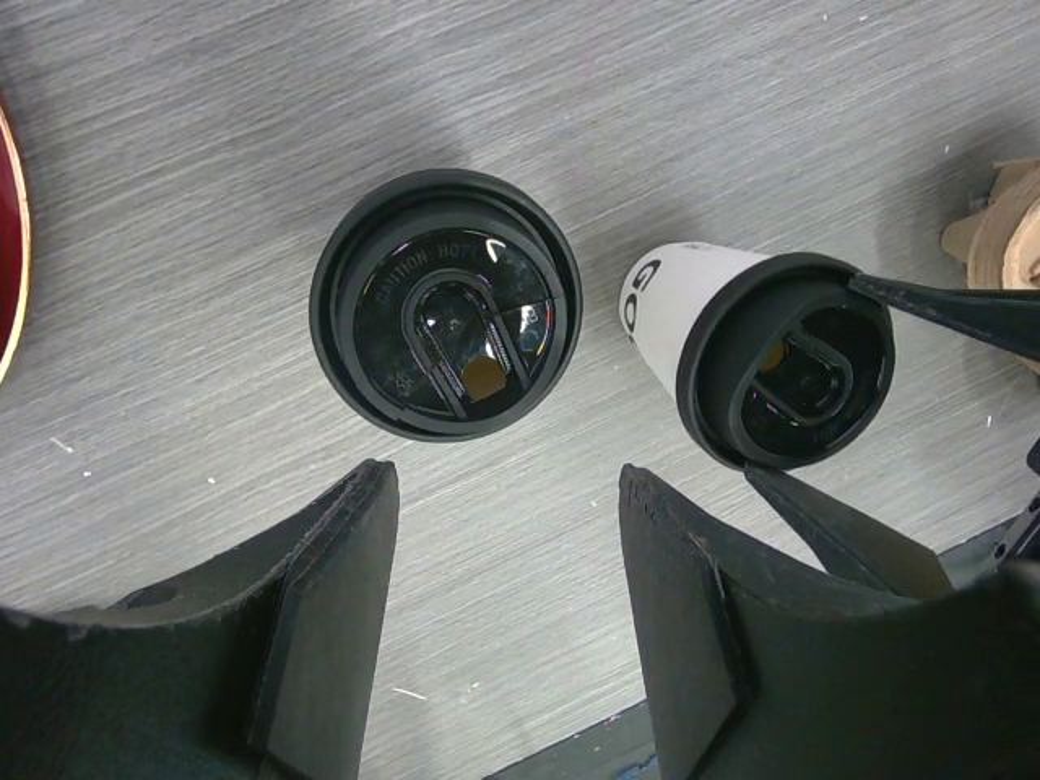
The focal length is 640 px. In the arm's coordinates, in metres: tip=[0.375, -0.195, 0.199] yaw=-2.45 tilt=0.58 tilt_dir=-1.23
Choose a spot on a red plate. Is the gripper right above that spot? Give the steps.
Red plate: at (20, 242)
Where the gripper would land: (465, 387)
Gap right in the picture: about -0.159 m
Gap up in the picture: about 0.039 m
Picture right, in the arm's axes = (cos(yaw), sin(yaw)) = (cos(-2.45), sin(-2.45)) = (-0.770, -0.638)
Picture up, in the arm's axes = (-sin(yaw), cos(yaw)) = (0.638, -0.770)
Move = gap right * picture right + gap up * picture up = -0.159 * (-0.770, -0.638) + 0.039 * (0.638, -0.770) = (0.147, 0.071) m
Goal = tip + move = (0.375, -0.195) + (0.147, 0.071) = (0.522, -0.124) m
Distance to move = sqrt(0.147^2 + 0.071^2) = 0.163 m
Lined up (within 0.02 m)? 0.163 >= 0.02, so no
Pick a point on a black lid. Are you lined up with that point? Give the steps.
Black lid: at (446, 293)
Where the gripper would land: (465, 387)
Gap right in the picture: about -0.006 m
Gap up in the picture: about 0.031 m
Picture right, in the arm's axes = (cos(yaw), sin(yaw)) = (cos(-2.45), sin(-2.45)) = (-0.770, -0.638)
Picture up, in the arm's axes = (-sin(yaw), cos(yaw)) = (0.638, -0.770)
Move = gap right * picture right + gap up * picture up = -0.006 * (-0.770, -0.638) + 0.031 * (0.638, -0.770) = (0.024, -0.020) m
Goal = tip + move = (0.375, -0.195) + (0.024, -0.020) = (0.399, -0.215) m
Distance to move = sqrt(0.024^2 + (-0.020)^2) = 0.031 m
Lined up (within 0.02 m)? 0.031 >= 0.02, so no
